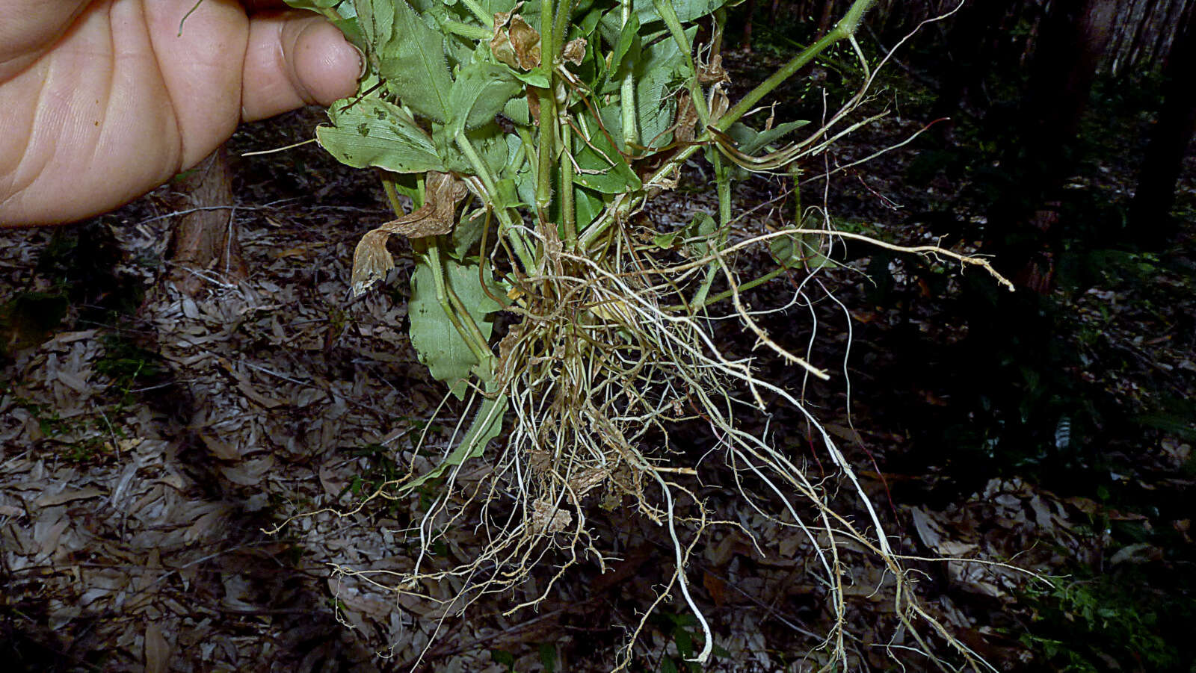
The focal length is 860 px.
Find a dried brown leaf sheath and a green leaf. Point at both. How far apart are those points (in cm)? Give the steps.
Dried brown leaf sheath: at (408, 227), depth ≈ 20.9 cm
Green leaf: at (439, 326), depth ≈ 24.4 cm
Gap in the image plane ≈ 2.4 cm
Depth gap = 24.4 − 20.9 = 3.5 cm
Distance = √(gap in the image plane² + depth gap²) = √(2.4² + 3.5²) = 4.2 cm
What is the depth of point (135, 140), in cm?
30.2
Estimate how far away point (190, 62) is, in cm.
30.5
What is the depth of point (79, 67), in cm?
28.7
